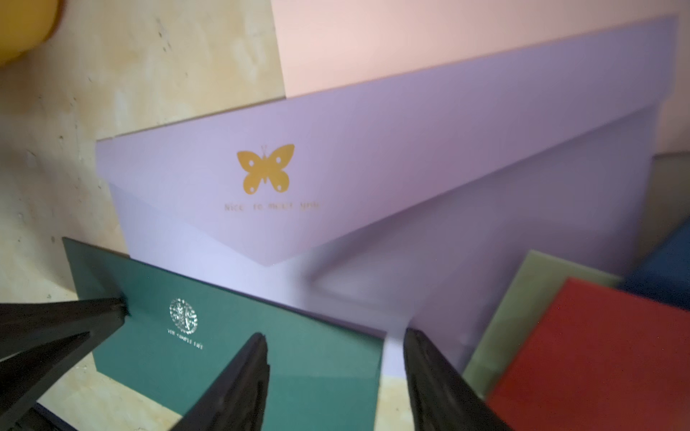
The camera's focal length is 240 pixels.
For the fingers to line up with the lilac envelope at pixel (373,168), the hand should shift 12 mm to the right.
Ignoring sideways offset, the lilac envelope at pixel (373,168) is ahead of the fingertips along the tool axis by 22 mm.
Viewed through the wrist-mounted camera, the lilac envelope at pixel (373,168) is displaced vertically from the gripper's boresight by 60 mm up.
